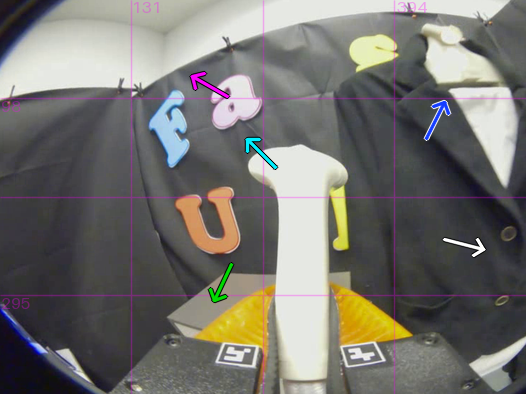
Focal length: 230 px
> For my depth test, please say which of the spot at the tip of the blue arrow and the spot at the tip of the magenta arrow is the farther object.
the spot at the tip of the magenta arrow
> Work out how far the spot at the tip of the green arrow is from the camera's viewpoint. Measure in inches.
23 inches
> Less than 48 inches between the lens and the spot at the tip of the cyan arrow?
yes
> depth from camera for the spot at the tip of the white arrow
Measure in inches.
7 inches
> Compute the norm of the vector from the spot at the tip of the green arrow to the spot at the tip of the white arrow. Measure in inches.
25 inches
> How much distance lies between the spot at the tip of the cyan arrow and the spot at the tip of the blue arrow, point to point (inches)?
26 inches
